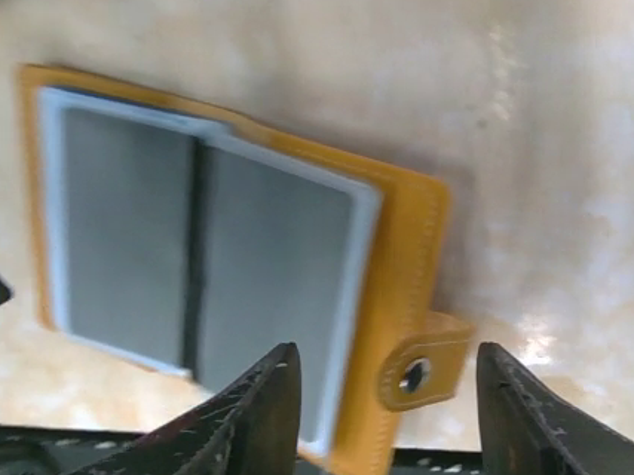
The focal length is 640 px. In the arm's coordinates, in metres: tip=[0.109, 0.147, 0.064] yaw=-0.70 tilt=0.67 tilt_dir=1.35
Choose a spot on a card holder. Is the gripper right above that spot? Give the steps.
Card holder: pixel (407, 351)
Where the gripper would land: (430, 311)
Gap right in the image: about -0.005 m
Gap up in the image: about -0.011 m
Image right, in the arm's axes = (cos(yaw), sin(yaw)) = (cos(-0.70), sin(-0.70)) = (0.765, -0.644)
Image up, in the arm's axes = (-sin(yaw), cos(yaw)) = (0.644, 0.765)
Move = gap right * image right + gap up * image up = -0.005 * (0.765, -0.644) + (-0.011) * (0.644, 0.765) = (-0.011, -0.005) m
Goal = tip + move = (0.109, 0.147) + (-0.011, -0.005) = (0.098, 0.142) m
Length of the move = sqrt((-0.011)^2 + (-0.005)^2) = 0.012 m
Lined up (within 0.02 m)? 0.012 < 0.02, so yes
